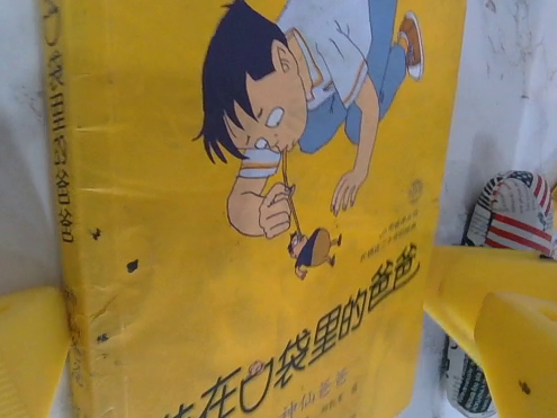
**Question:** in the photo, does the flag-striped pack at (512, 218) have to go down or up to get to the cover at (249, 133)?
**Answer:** up

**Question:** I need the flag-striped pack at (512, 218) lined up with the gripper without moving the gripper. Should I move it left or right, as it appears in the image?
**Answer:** left

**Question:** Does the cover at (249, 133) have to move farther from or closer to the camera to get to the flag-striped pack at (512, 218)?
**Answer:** farther

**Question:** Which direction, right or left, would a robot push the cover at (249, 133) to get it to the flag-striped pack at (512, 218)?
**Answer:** right

